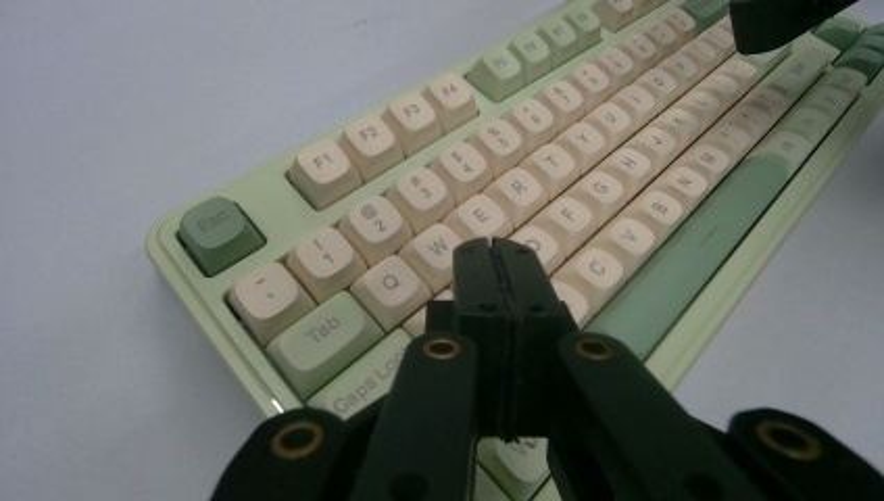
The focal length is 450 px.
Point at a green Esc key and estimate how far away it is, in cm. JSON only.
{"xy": [219, 234], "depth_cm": 12.6}
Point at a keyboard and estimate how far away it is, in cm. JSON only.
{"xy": [634, 149], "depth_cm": 17.4}
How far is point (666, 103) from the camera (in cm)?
19.3
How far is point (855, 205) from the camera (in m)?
0.206
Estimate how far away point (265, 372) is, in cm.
11.7
